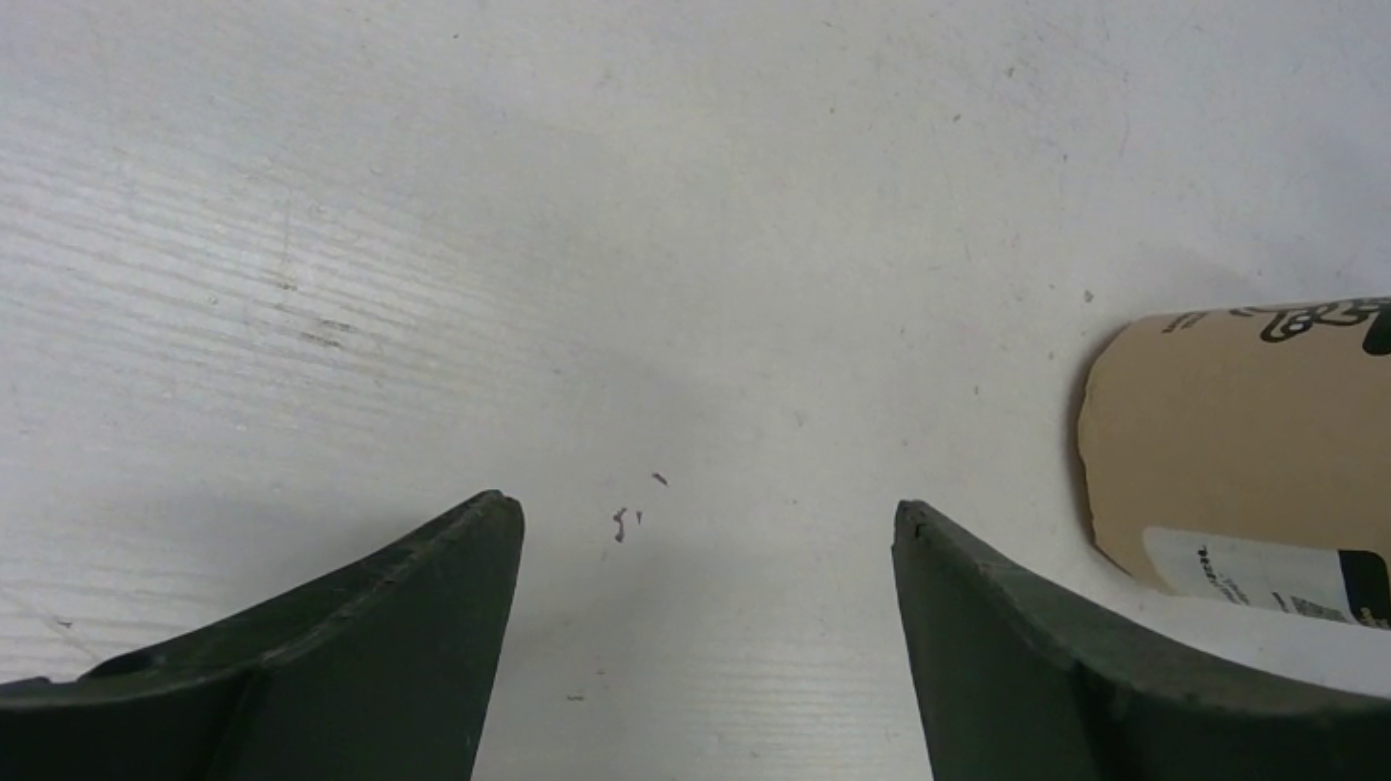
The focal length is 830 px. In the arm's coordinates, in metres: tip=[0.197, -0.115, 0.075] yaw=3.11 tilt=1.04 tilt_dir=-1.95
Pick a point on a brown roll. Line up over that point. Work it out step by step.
Brown roll: pixel (1310, 437)
Going straight down, the gripper lands at: (574, 500)
Error right in the image ≈ 0.188 m
Error up in the image ≈ 0.019 m
Image right, in the arm's axes = (cos(yaw), sin(yaw)) = (cos(3.11), sin(3.11)) = (-1.000, 0.032)
Image up, in the arm's axes = (-sin(yaw), cos(yaw)) = (-0.032, -1.000)
Move = error right × image right + error up × image up = 0.188 × (-1.000, 0.032) + 0.019 × (-0.032, -1.000) = (-0.189, -0.013) m
Goal = tip + move = (0.197, -0.115) + (-0.189, -0.013) = (0.008, -0.128) m
Distance to move = √((-0.189)² + (-0.013)²) = 0.189 m
Already lined up (within 0.02 m)? 0.189 ≥ 0.02, so no
